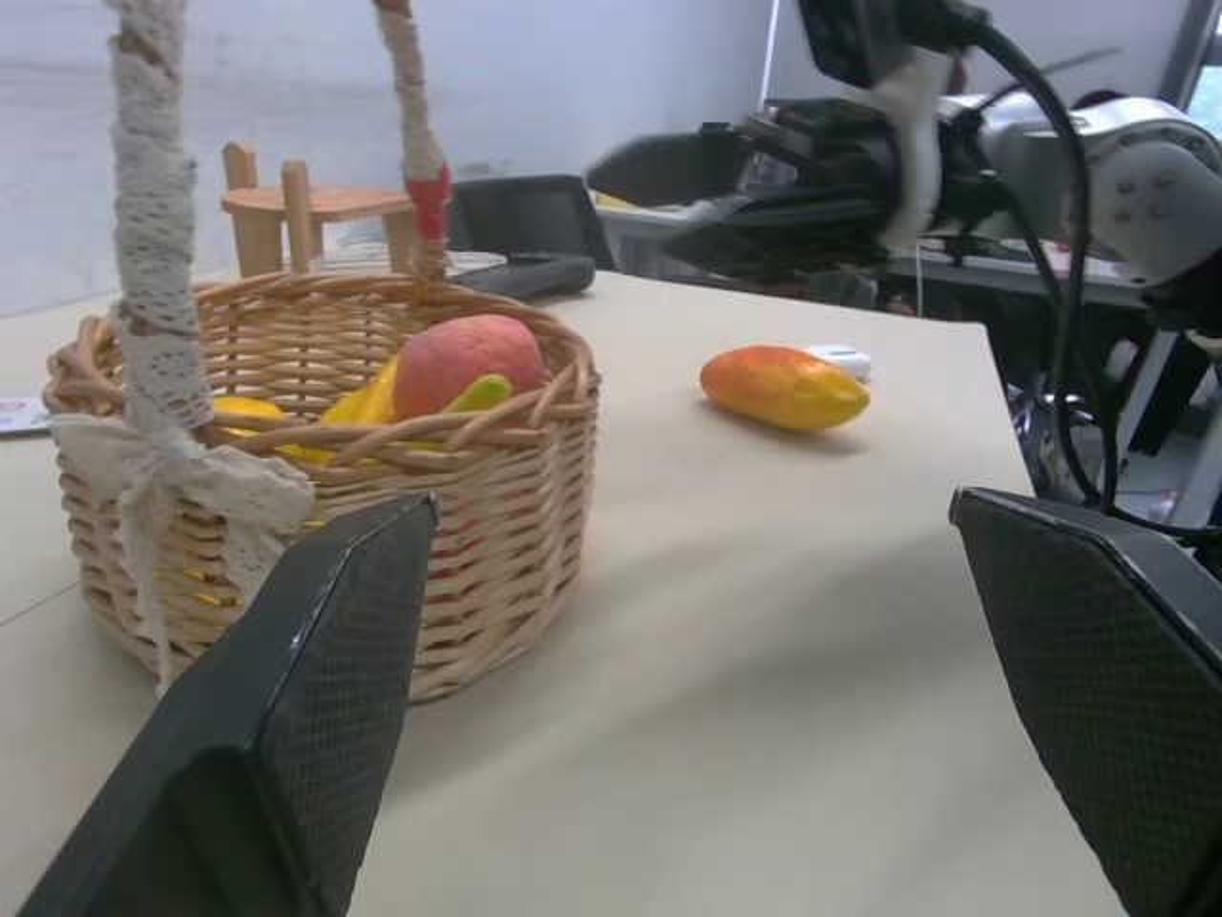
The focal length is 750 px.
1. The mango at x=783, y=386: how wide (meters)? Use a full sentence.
In reality, the mango at x=783, y=386 is 0.05 meters wide.
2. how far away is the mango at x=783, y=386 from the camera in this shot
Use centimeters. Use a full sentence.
The z-distance from the camera to the mango at x=783, y=386 is 49 centimeters.
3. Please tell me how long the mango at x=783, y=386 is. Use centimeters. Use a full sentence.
In real life, the mango at x=783, y=386 is about 11 centimeters long.
